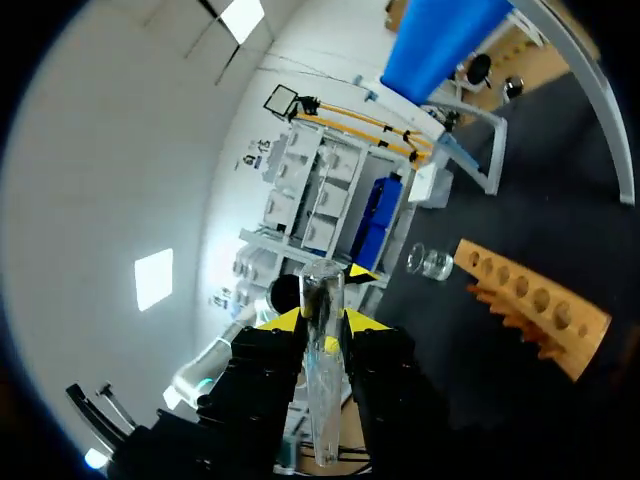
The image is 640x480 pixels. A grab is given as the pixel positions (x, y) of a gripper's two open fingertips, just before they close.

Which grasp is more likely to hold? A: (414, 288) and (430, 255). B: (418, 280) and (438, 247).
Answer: B

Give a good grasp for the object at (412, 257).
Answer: [[420, 280], [432, 242]]

